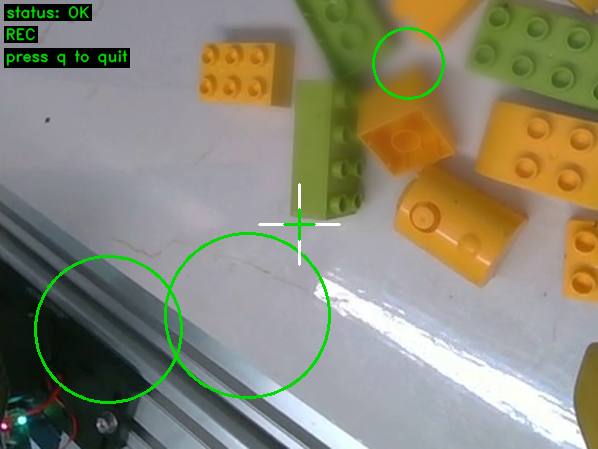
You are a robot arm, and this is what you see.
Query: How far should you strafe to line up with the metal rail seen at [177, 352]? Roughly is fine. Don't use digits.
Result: Left: seven centimetres.
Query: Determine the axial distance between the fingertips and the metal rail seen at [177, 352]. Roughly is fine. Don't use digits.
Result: Twenty centimetres.
